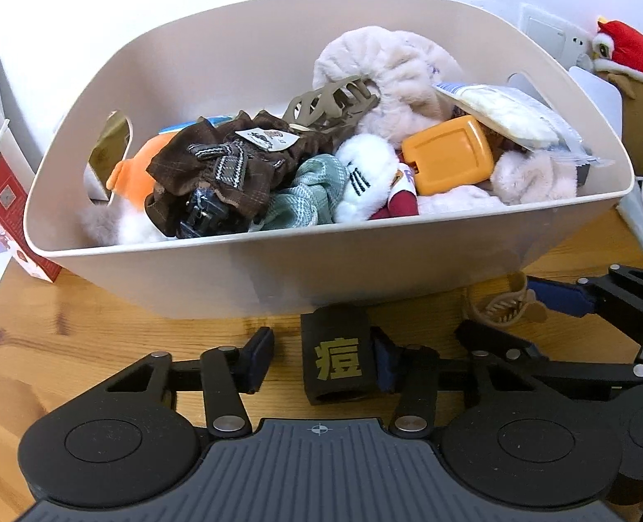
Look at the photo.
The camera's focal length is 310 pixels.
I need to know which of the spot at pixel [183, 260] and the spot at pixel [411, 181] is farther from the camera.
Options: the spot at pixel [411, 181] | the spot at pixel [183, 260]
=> the spot at pixel [411, 181]
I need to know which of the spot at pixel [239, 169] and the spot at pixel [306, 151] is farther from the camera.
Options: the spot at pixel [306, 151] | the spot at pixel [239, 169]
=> the spot at pixel [306, 151]
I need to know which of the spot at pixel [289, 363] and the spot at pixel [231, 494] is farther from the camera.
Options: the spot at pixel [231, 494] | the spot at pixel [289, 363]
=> the spot at pixel [289, 363]
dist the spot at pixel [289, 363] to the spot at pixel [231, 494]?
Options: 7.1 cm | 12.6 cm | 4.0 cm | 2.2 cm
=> 12.6 cm
